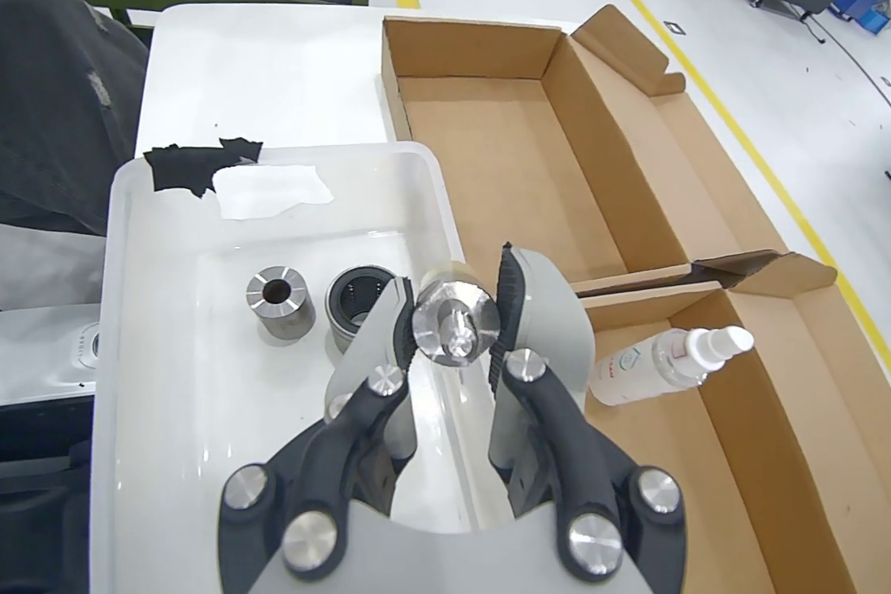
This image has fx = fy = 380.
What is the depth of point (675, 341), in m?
0.24
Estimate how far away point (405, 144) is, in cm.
27.1
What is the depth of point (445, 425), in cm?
29.0
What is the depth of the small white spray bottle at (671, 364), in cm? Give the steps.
True size: about 4.1 cm
Edge pixels: (664, 331), (678, 392)
Size in the image = sqrt((678 - 664)^2 + (392 - 331)^2) = 63 px
Depth = focal length * true size / size in the image = 380 * 4.1 / 63 = 24.7 cm
